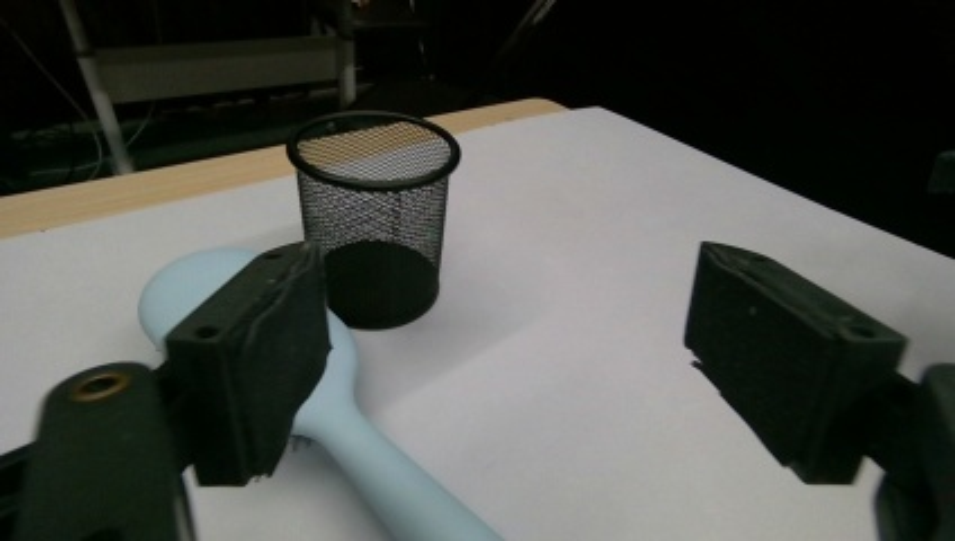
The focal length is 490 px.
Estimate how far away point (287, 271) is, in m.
0.09
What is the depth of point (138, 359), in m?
0.25
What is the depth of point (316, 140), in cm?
27.2
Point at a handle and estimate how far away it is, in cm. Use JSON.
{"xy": [422, 512], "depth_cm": 18.0}
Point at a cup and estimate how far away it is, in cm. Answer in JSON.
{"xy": [377, 158], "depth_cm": 29.8}
